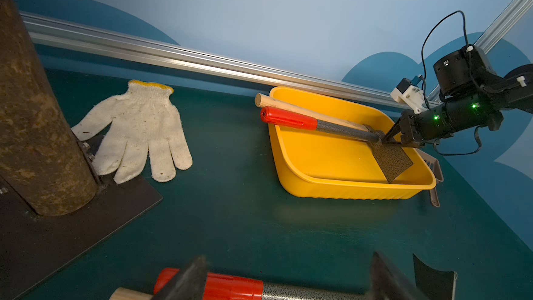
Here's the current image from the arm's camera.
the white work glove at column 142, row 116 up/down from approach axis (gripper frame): Down by 3.2 cm.
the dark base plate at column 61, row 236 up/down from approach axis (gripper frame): Down by 9.1 cm.
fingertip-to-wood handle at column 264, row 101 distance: 27.6 cm.
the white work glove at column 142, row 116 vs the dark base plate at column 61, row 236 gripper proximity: The dark base plate.
